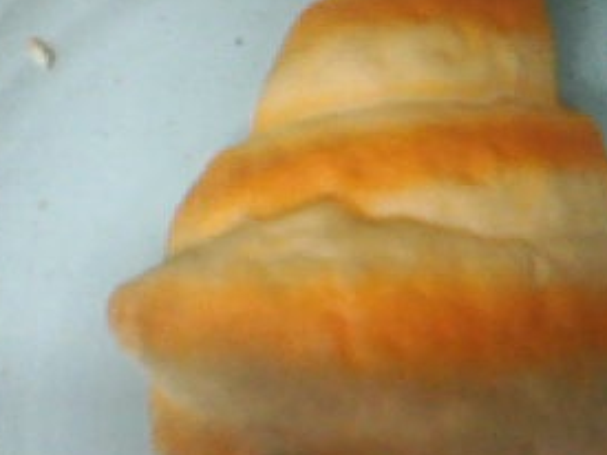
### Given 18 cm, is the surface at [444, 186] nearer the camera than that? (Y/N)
Y

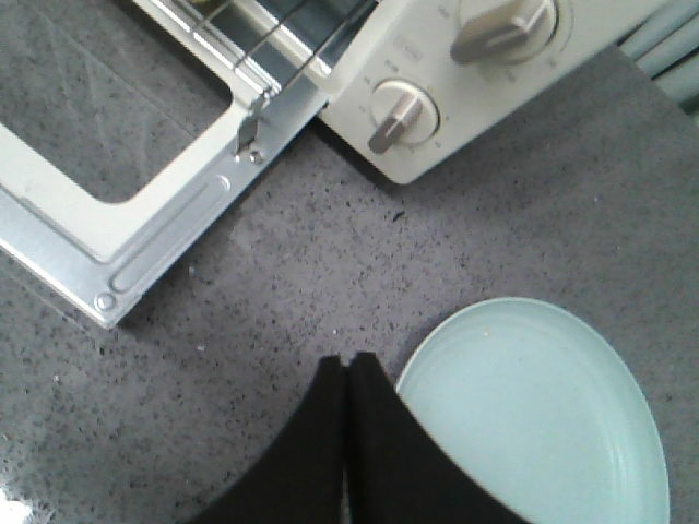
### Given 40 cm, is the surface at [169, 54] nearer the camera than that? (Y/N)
Y

